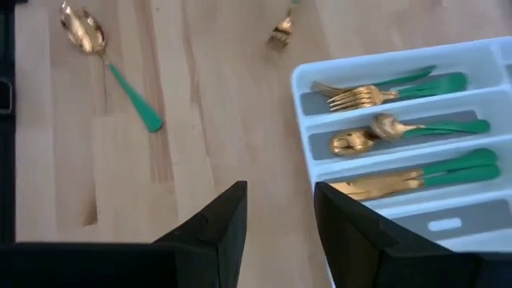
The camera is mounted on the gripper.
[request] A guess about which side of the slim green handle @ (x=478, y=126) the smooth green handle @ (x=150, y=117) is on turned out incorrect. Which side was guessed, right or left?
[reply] right
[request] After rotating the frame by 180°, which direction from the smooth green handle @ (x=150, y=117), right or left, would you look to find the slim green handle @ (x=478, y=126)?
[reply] left
